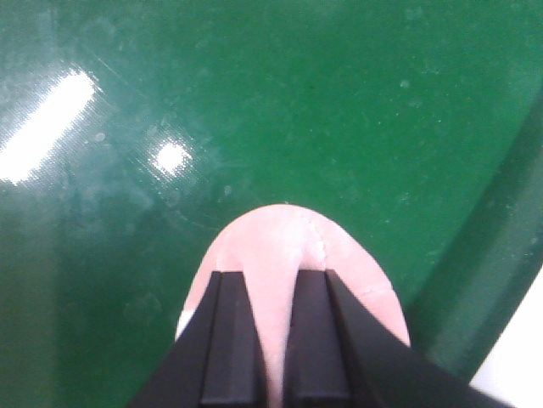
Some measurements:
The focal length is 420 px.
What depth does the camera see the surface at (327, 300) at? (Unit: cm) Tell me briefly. That's 10 centimeters.
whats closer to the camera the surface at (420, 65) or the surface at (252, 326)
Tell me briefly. The surface at (252, 326) is nearer.
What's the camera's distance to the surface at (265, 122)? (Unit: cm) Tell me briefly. It's 21 centimeters away.
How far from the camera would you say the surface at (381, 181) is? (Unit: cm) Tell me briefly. The camera is 21 centimeters from the surface at (381, 181).
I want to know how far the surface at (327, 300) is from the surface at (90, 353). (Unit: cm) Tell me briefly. roughly 14 centimeters
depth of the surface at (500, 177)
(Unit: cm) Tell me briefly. Maybe 22 centimeters.
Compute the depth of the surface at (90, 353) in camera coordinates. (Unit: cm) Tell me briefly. About 19 centimeters.
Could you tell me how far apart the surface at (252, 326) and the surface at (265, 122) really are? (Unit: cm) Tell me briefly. I'd say 14 centimeters.
